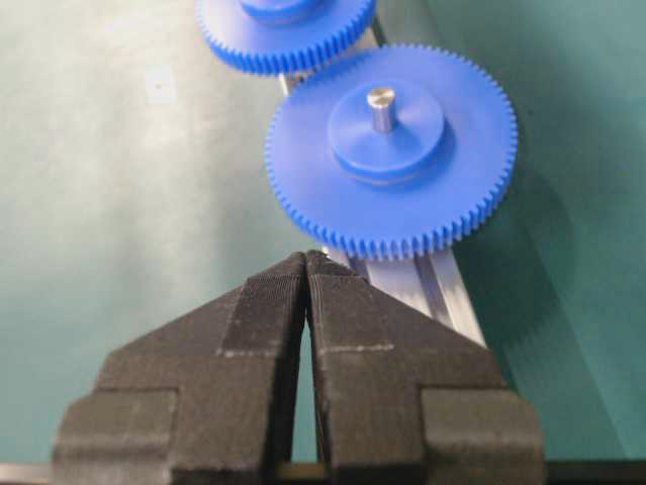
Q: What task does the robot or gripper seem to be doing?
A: It seems to be assembling or taking apart a set of gears.
Q: From where this photo was taken, how far away is the larger gear @ (x=393, y=152), in centimetres? Tell me briefly.
A: I'd say 29.6cm.
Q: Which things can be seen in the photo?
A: Two blue gears, a metal pin, a metal rail, gripper fingers, a green surface
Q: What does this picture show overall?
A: A dark two-fingered gripper is positioned near two blue gears mounted along a metal rail on a green surface.
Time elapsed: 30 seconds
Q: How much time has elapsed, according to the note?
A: 30 seconds
